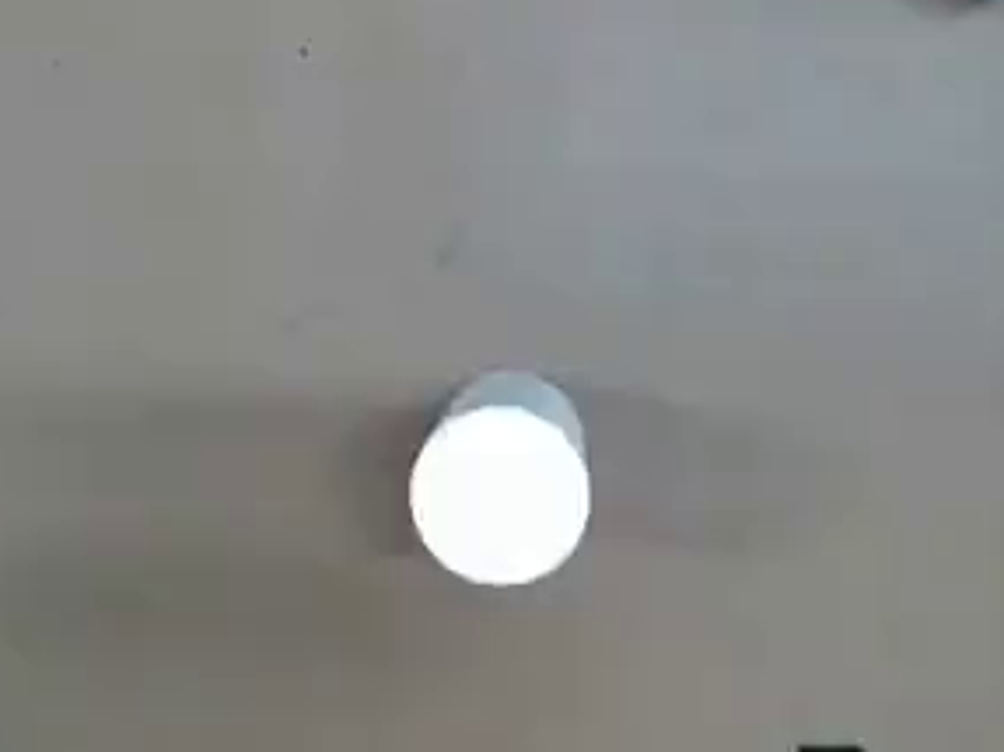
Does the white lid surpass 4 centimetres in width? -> yes
